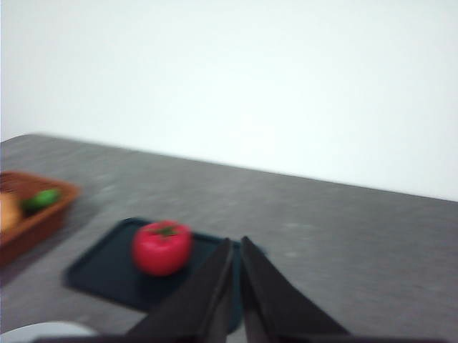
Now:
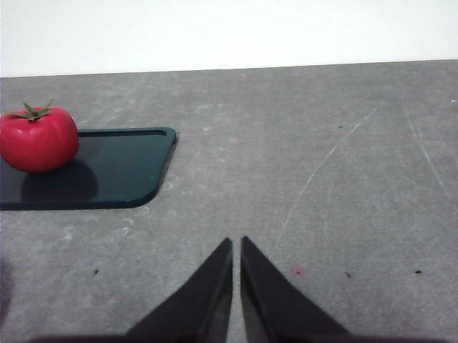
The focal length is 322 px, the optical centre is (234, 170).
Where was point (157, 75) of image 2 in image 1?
[256, 174]
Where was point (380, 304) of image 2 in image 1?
out of view
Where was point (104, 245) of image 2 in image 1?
out of view
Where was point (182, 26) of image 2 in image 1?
[287, 140]
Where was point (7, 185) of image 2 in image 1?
[133, 280]
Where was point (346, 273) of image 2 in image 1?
out of view
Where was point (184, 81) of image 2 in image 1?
[279, 187]
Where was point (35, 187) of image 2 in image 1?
[153, 290]
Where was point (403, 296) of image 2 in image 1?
out of view
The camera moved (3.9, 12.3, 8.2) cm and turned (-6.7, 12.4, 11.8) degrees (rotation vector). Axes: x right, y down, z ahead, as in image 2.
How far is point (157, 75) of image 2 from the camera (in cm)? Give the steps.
Same point in image 1: (256, 174)
Lens distortion: small
Corrected for the turn = (256, 174) rotated by (6.7, -12.4, -11.8) degrees = (183, 139)
Shift in y = 139 - 75 = 64 px
Pixels from centre = 139 - 170 = -31 px
Depth = (focal length * move down - pixels from centre * move ahead) / shift = (322 * 12.3 - (-31) * 8.2) / 64 = (3960.6 - (-254.2)) / 64 = 4214.8 / 64 = 65.9 cm
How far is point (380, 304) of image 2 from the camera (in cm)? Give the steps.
Same point in image 1: out of view, so can't triangulate
Estimated depth ~ 22.2 cm
